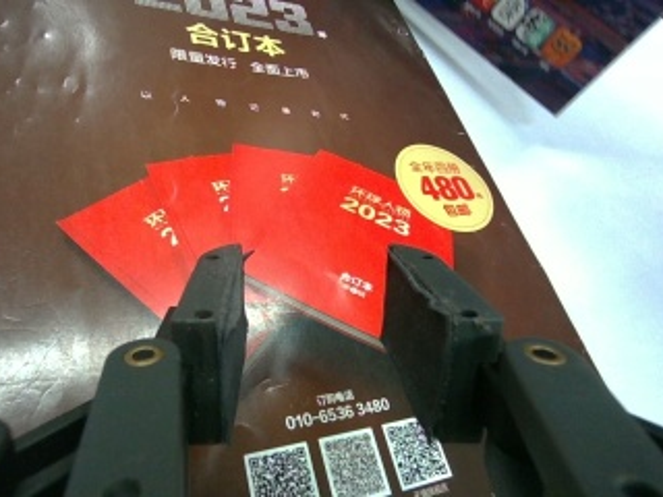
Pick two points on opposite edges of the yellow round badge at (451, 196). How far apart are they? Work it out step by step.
Physical size ≈ 4.3 cm
Edges: (405, 150), (481, 226)
Size in pixels = √((481 − 405)² + (226 − 150)²) = 107 px
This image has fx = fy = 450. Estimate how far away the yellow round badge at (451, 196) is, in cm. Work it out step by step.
Distance = focal length × physical size ÷ size in pixels = 450 × 4.3 ÷ 107 = 18.1 cm
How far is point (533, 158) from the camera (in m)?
0.217
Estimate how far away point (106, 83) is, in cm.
14.8
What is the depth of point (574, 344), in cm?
16.0
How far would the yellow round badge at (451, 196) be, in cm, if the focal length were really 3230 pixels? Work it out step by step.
Distance = focal length × physical size ÷ size in pixels = 3230 × 4.3 ÷ 107 = 129.8 cm
